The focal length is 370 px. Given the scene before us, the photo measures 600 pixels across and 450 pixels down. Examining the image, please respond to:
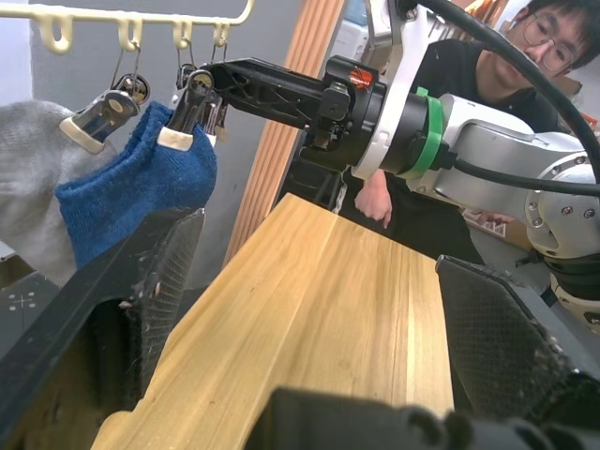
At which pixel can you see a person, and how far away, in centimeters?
(511,86), 81.6 centimeters

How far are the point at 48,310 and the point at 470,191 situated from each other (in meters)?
0.214

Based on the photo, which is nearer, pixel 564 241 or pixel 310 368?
pixel 564 241

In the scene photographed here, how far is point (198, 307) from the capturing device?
40.3 centimetres

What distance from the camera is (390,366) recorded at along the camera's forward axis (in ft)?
1.275

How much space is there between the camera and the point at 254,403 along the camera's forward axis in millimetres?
324

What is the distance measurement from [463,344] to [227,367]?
0.989 ft

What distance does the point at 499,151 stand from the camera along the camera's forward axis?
7.85 inches

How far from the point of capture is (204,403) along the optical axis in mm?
316

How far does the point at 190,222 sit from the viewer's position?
90mm

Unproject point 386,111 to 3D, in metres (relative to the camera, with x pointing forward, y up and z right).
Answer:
(0.187, 0.057, 0.044)

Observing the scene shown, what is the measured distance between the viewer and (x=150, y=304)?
6.6 cm

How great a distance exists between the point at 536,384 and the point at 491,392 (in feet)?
0.042

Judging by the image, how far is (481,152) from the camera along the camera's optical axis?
202mm

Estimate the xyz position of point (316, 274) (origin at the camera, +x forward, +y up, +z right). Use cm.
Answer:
(48.7, -6.6, 2.3)

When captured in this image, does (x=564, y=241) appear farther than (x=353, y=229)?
No

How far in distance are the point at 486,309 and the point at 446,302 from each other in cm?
2.0

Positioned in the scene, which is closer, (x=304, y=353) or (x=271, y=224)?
(x=304, y=353)
